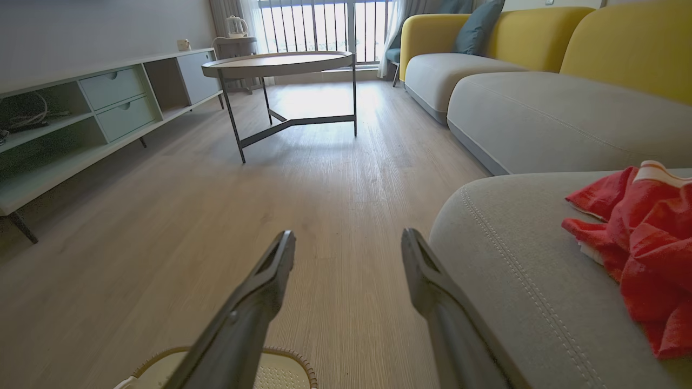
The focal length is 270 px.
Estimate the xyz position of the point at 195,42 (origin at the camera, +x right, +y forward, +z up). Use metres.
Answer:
(-1.350, 2.346, 1.353)

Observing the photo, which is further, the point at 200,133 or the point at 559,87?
the point at 200,133

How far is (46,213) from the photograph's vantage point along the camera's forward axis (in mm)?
1117

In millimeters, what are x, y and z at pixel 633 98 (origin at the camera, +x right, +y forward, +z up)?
(831, 730, 273)

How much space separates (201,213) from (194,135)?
1.078 meters

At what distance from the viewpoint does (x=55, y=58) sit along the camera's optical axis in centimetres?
120.2

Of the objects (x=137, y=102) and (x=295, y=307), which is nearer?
(x=295, y=307)

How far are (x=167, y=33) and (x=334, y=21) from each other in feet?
5.919

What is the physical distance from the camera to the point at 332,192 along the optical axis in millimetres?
1103

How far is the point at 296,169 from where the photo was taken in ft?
4.267

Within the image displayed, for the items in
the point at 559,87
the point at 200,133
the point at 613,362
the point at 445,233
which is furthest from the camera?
the point at 200,133

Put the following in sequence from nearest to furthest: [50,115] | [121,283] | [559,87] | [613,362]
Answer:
[613,362]
[121,283]
[559,87]
[50,115]

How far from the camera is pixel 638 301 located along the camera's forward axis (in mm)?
204

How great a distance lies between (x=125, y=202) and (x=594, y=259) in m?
1.512

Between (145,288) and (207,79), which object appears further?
(207,79)

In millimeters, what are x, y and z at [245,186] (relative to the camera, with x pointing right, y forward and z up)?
(-454, 1201, 31)

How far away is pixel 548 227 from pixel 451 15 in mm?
2575

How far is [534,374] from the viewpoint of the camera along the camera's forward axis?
229mm

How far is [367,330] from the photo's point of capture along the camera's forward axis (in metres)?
0.593

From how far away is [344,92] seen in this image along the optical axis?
264.2cm

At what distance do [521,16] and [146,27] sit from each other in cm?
250.7

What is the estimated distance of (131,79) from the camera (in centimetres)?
136.4

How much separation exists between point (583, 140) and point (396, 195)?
1.911 ft
